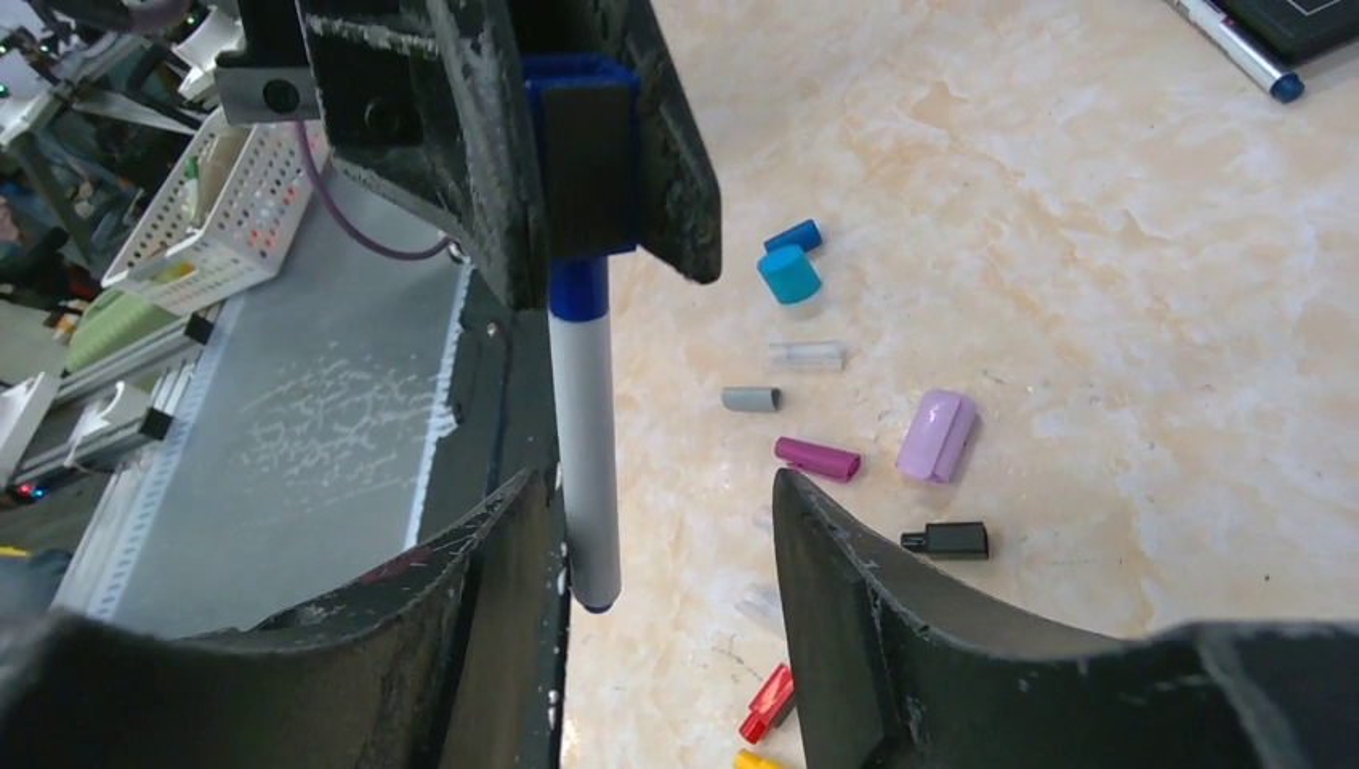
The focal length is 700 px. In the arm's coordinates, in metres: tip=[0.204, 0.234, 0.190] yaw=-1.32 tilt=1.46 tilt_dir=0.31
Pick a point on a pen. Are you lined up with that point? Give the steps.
Pen: pixel (1281, 84)
Spot straight below the gripper: (867, 654)
Gap right in the image ≈ 0.222 m
Gap up in the image ≈ 0.215 m
Image right, in the arm's axes = (cos(yaw), sin(yaw)) = (cos(-1.32), sin(-1.32)) = (0.248, -0.969)
Image up, in the arm's axes = (-sin(yaw), cos(yaw)) = (0.969, 0.248)
Move = gap right * image right + gap up * image up = 0.222 * (0.248, -0.969) + 0.215 * (0.969, 0.248) = (0.263, -0.162) m
Goal = tip + move = (0.204, 0.234) + (0.263, -0.162) = (0.467, 0.072) m
Length of the move = sqrt(0.263^2 + (-0.162)^2) = 0.309 m
Lined up (within 0.02 m)? 0.309 >= 0.02, so no
